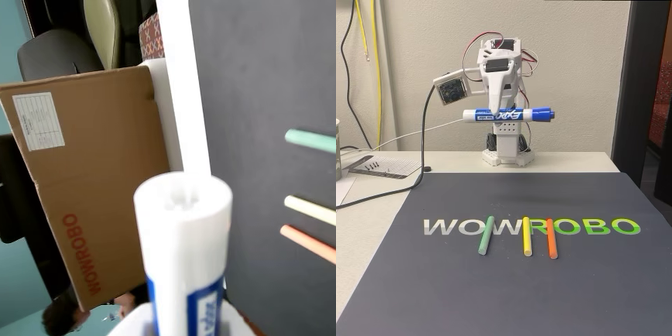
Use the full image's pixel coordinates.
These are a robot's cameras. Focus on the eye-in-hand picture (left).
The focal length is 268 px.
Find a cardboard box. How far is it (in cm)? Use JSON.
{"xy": [79, 178], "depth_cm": 42.4}
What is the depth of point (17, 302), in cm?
237.1
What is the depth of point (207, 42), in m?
0.27
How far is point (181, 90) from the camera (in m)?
0.34
